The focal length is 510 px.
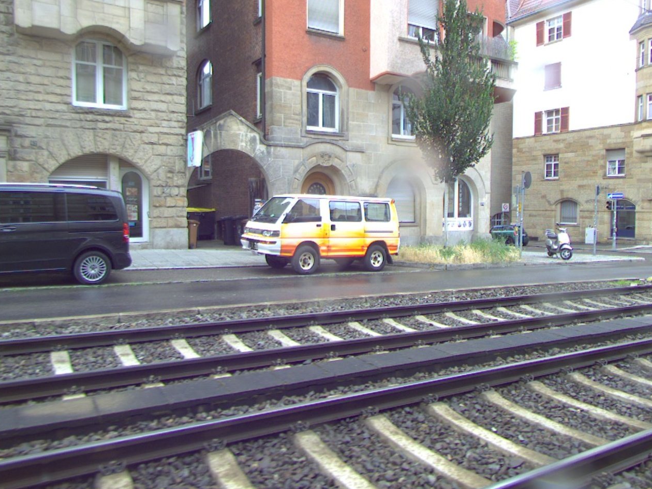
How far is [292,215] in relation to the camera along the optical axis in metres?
12.5

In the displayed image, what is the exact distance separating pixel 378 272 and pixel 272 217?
11.1 ft

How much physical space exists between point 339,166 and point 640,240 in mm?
24347

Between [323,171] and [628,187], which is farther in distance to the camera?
[628,187]

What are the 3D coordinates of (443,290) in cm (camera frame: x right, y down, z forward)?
(224, 84, 988)

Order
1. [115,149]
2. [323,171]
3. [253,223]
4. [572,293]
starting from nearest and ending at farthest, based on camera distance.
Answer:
[572,293] → [253,223] → [115,149] → [323,171]

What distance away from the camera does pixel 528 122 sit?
1556 inches

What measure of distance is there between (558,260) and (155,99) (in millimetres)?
14534

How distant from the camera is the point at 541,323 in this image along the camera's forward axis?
768 cm

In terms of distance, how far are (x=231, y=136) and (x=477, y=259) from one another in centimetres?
869

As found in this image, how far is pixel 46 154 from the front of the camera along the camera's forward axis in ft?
44.3

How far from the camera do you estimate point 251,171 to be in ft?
60.4

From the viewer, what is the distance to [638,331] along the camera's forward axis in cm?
750

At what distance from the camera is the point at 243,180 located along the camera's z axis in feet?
62.8

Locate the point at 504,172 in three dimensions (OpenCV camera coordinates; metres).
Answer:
(15.74, -6.20, 45.27)

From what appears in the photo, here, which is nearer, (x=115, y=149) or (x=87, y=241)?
(x=87, y=241)

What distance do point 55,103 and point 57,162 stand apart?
62.4 inches

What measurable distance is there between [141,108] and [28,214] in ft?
20.9

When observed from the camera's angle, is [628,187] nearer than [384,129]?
No

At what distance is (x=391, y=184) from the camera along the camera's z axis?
67.6 feet

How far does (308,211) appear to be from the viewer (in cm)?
1305

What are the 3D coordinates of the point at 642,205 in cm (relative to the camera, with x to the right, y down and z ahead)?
(2012, -238, 3288)

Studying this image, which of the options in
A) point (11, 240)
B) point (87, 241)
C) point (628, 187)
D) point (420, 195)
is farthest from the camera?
point (628, 187)
